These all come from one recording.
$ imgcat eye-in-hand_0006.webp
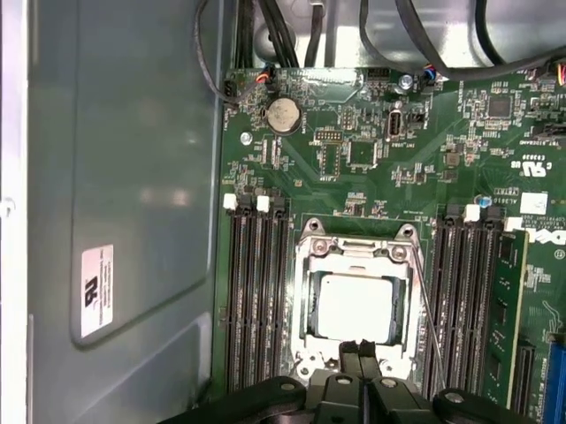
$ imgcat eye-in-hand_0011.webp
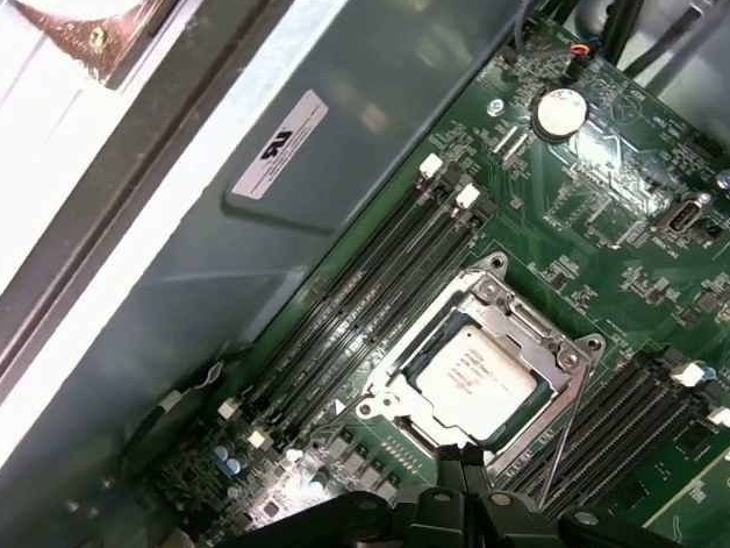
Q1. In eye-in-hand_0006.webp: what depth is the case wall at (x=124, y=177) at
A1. 13.3 cm.

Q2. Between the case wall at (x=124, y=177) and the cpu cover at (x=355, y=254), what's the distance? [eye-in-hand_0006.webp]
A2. 13.3 cm.

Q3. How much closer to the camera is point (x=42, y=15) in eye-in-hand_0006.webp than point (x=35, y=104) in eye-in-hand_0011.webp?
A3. 18.3 cm.

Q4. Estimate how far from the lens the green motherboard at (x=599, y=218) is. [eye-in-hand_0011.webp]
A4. 20.1 cm.

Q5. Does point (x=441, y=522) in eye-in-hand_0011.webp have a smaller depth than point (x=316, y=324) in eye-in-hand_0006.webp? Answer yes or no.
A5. Yes.

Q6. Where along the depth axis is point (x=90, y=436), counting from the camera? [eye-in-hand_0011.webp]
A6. 15.0 cm.

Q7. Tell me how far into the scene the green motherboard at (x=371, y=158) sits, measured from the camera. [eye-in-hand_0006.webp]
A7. 20.8 cm.

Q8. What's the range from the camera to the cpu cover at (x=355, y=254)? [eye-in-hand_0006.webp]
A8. 20.7 cm.

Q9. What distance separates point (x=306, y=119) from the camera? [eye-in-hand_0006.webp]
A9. 21.4 cm.

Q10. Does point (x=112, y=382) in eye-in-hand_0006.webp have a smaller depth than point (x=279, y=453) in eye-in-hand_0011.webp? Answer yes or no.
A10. Yes.

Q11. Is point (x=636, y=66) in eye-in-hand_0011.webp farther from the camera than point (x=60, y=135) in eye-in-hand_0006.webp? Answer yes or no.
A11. Yes.

